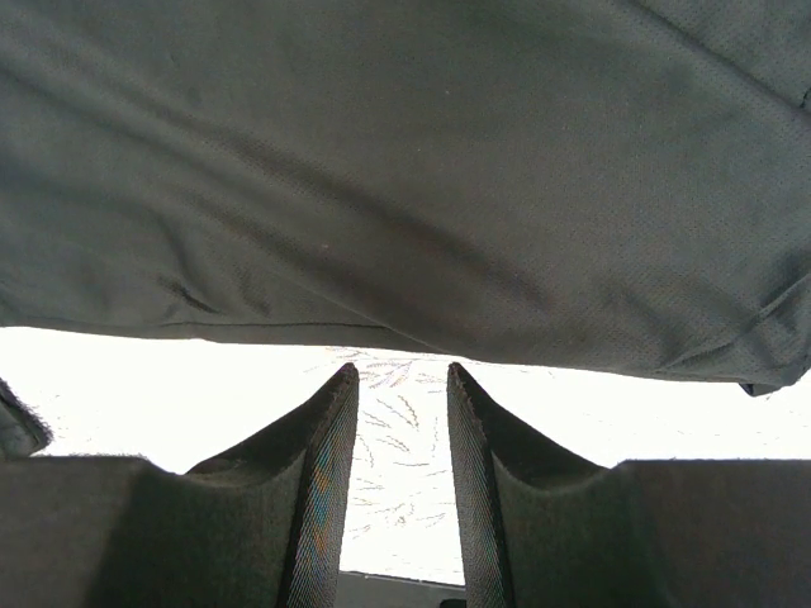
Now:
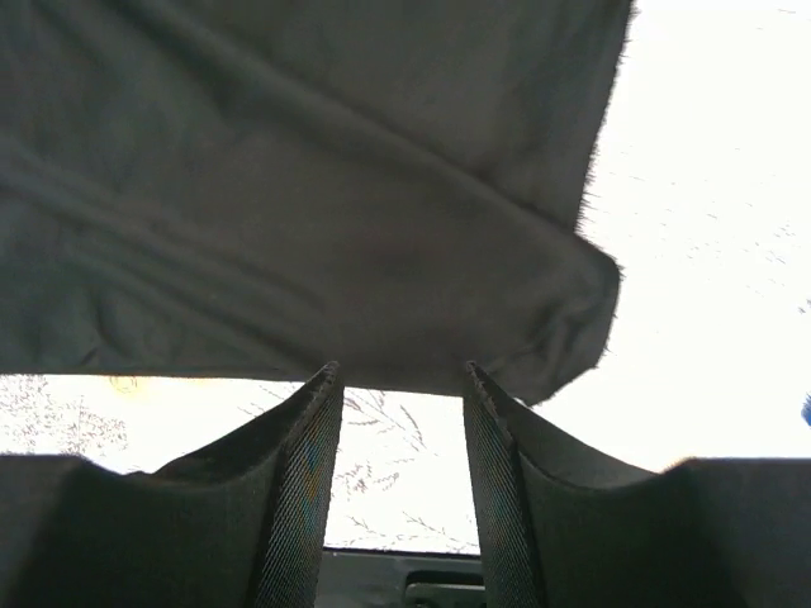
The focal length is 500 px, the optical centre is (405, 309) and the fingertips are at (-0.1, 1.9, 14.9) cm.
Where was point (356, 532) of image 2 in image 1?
[392, 562]
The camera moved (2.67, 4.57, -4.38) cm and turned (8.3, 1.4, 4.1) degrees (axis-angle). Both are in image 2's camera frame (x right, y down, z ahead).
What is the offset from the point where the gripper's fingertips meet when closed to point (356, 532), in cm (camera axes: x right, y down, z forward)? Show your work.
In image 1: (392, 562)
Lens distortion: small
Corrected for the turn = (392, 562) rotated by (-8.3, -1.4, -4.1) degrees = (401, 662)
Disparity in y = 662 - 532 = 130 px
Pixels from centre = 662 - 309 = 353 px
Depth = (focal length × move down - pixels from centre × move ahead) / disparity = (500 × 4.57 - 353 × (-4.38)) / 130 = (2285 - (-1546.14)) / 130 = 3831.14 / 130 = 29.5 cm
Right of the camera = (x - centre x) × depth / focal length = (356 - 405) × 29.5 / 500 = -2.9 cm
Down from the camera = (y - centre y) × depth / focal length = (532 - 309) × 29.5 / 500 = 13.2 cm
Offset = (right, down, depth) - fingertips = (-2.9, 13.2, 29.5) - (-0.1, 1.9, 14.9) = (-2.8, 11.3, 14.6) cm
Would closing now pinch that exact spot? no
